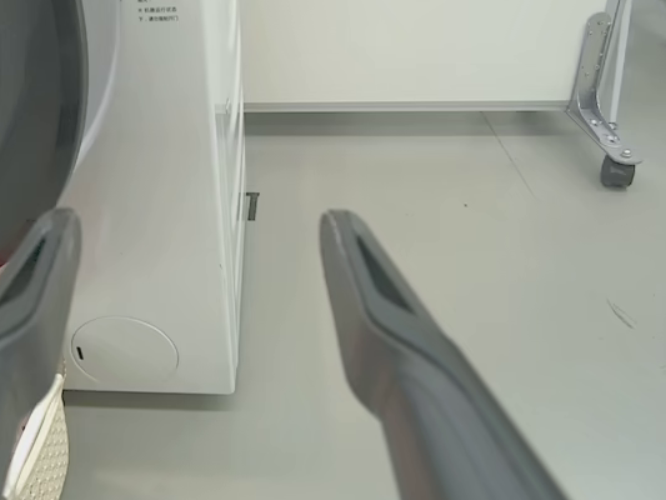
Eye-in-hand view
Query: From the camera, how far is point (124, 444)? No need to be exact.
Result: 60 centimetres.
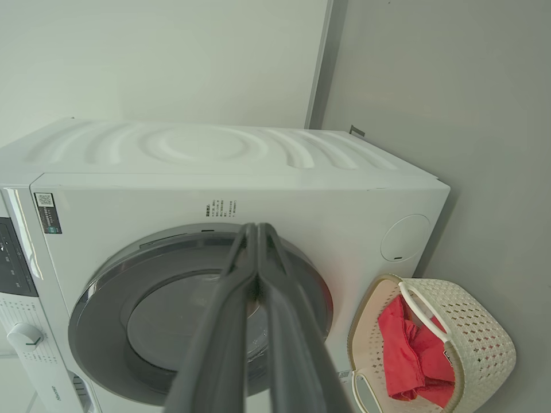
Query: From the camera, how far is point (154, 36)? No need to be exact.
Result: 74 centimetres.
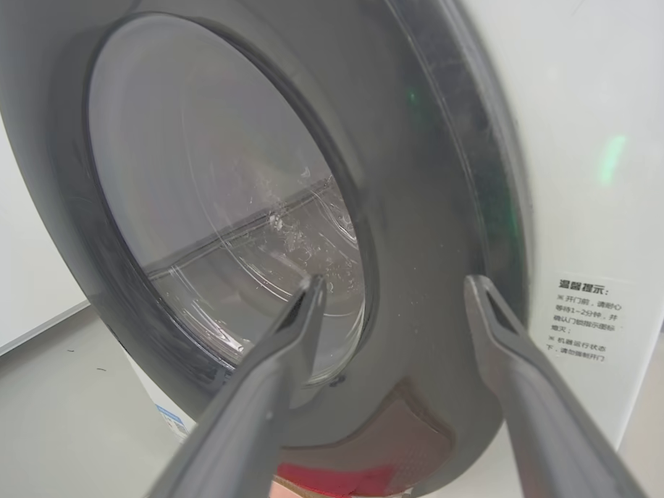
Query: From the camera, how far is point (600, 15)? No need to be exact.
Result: 10 centimetres.
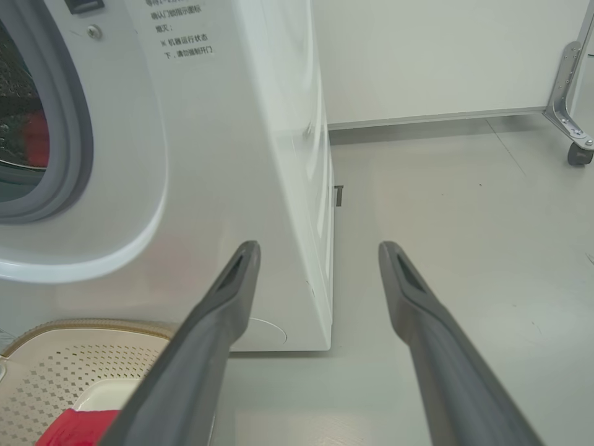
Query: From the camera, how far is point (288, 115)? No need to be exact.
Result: 24 centimetres.
